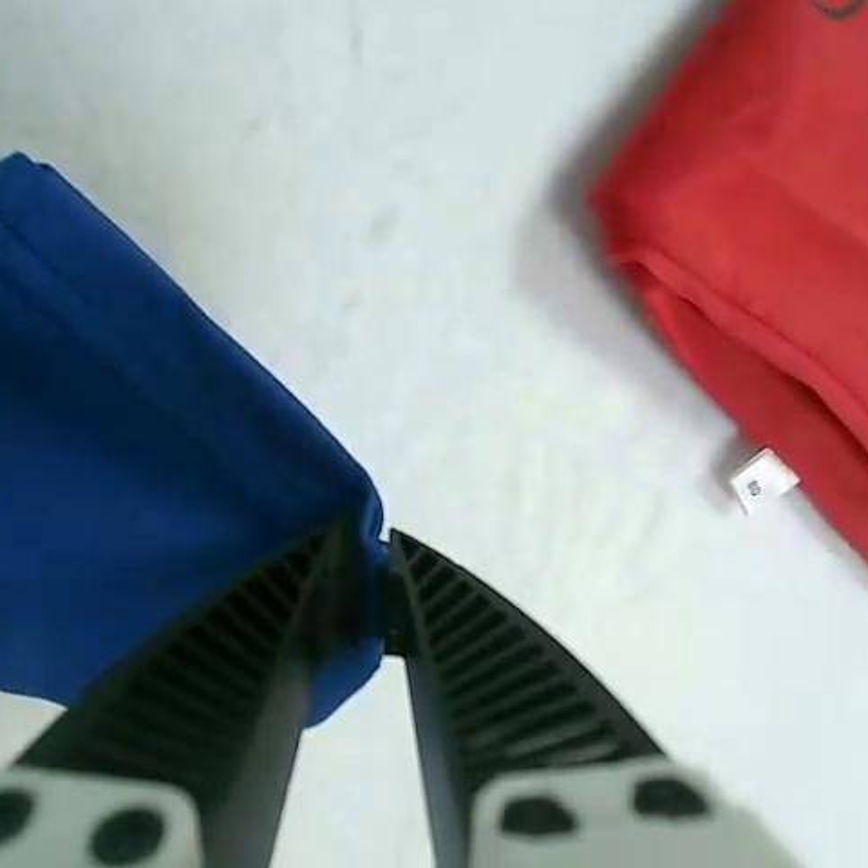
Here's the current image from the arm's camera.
### vertically in the picture, does the red shirt @ 805,237 go down or up to reach the small white label?
Down

### Is the small white label over 2.7 cm across? True or false?
False

